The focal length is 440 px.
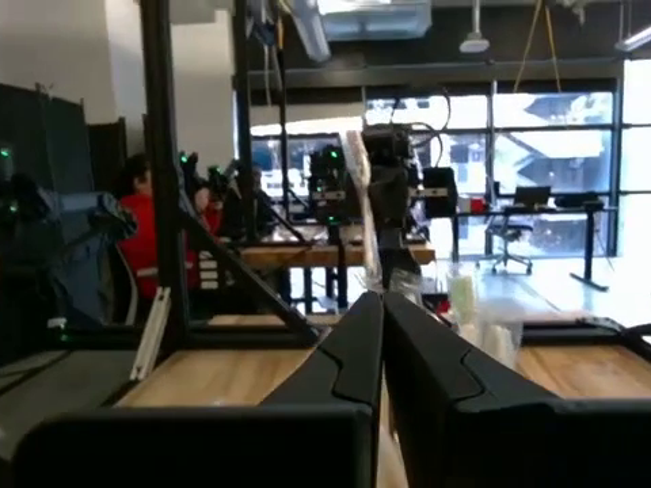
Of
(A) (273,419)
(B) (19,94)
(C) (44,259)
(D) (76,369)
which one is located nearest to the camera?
(A) (273,419)

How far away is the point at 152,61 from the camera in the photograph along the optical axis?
684 mm

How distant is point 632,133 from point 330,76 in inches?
120.94

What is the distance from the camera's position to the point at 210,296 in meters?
1.852

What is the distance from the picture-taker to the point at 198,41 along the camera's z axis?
12.298ft

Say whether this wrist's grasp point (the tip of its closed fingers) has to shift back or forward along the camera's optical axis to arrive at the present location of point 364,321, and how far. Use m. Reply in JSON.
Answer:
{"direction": "back", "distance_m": 0.022}

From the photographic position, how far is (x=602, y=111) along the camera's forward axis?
4209 millimetres

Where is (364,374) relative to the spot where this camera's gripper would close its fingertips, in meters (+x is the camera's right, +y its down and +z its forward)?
(-0.010, 0.002, -0.043)

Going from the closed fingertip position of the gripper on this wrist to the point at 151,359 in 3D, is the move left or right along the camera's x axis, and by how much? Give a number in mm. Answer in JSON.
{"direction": "left", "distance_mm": 271}

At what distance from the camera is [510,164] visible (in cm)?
441.5

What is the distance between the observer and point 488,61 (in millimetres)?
4209

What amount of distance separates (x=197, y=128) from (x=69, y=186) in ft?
3.582

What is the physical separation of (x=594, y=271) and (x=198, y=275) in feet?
12.721

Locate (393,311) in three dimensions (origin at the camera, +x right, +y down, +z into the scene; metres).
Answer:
(0.014, 0.014, 0.092)

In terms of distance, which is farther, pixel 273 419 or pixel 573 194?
pixel 573 194

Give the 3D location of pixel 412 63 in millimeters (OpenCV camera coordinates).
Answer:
(875, -1803, 4317)

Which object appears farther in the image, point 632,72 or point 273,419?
point 632,72

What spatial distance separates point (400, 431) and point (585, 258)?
4.750 meters

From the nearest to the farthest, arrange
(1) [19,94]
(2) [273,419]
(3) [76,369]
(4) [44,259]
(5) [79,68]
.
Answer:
(2) [273,419], (3) [76,369], (4) [44,259], (1) [19,94], (5) [79,68]

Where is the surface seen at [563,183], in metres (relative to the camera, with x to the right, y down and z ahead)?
(2.439, -0.618, 4.363)

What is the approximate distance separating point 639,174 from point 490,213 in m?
1.688

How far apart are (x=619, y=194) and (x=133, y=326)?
483.4cm

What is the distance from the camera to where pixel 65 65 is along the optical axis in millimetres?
3517

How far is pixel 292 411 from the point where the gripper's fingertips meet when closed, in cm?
7.5

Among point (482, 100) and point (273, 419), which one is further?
point (482, 100)

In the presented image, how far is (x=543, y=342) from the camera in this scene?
2.230ft

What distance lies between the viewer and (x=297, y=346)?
0.718 m
